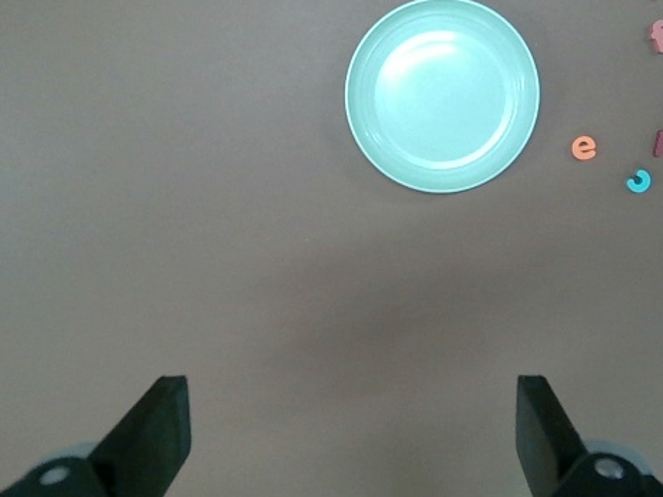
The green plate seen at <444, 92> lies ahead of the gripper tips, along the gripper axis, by 42.9 cm.
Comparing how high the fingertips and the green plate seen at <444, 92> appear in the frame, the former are lower.
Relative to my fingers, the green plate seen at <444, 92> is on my right.
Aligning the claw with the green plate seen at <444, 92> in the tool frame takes 6.7 cm to the right and 11.5 cm up.
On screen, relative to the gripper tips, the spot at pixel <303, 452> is lower.
